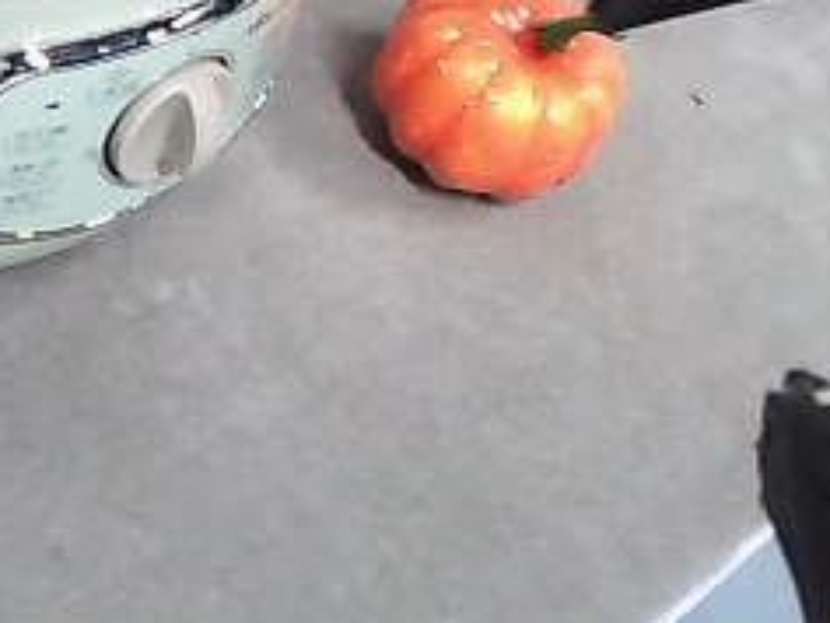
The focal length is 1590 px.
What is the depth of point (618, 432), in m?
0.494
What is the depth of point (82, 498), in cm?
42.7
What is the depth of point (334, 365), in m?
0.479
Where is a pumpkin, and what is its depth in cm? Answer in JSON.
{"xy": [495, 71], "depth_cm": 50.8}
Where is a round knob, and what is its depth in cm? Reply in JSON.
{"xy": [176, 124], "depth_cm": 39.8}
